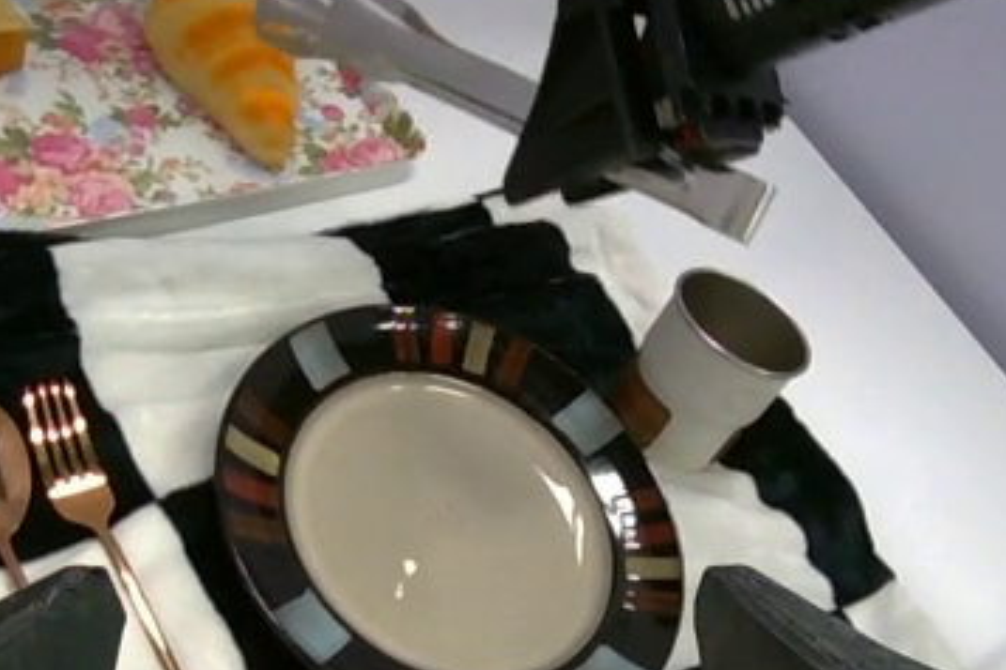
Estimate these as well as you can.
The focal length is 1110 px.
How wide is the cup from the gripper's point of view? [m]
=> Around 0.069 m
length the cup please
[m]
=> Around 0.100 m
